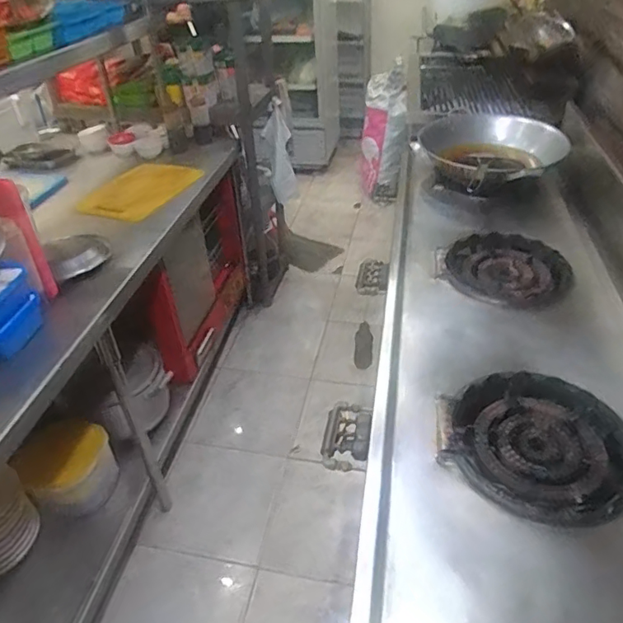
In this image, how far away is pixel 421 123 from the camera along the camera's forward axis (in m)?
2.01

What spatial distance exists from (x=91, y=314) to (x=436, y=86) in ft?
6.97

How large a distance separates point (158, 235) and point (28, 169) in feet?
2.79

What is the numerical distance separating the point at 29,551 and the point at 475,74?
2.57 m

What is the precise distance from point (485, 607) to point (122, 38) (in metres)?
1.82

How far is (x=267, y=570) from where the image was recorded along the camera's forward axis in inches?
60.19

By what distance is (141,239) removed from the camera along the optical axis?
136.1cm

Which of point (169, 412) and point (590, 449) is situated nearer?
point (590, 449)

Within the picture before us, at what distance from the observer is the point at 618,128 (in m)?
1.63

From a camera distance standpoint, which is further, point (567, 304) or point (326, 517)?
point (326, 517)

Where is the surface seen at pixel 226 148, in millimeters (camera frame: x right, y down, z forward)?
(-331, -632, 1995)

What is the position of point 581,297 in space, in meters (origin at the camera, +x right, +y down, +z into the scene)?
(0.687, -0.035, 1.309)

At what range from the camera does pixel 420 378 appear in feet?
3.55

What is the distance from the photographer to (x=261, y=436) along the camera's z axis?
6.255 feet

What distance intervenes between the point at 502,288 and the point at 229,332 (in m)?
1.24

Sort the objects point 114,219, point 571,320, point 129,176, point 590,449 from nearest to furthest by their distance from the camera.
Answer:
point 590,449
point 571,320
point 114,219
point 129,176

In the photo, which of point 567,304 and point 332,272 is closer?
point 567,304

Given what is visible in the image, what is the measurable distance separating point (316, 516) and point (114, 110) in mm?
1716

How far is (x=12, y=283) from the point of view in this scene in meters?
1.02

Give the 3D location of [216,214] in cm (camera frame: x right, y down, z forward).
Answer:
(-38.2, -38.9, 206.5)

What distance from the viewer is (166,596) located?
1.47m

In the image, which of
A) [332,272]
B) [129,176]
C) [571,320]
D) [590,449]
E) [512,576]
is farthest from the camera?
[332,272]

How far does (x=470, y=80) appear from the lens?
2.44 metres
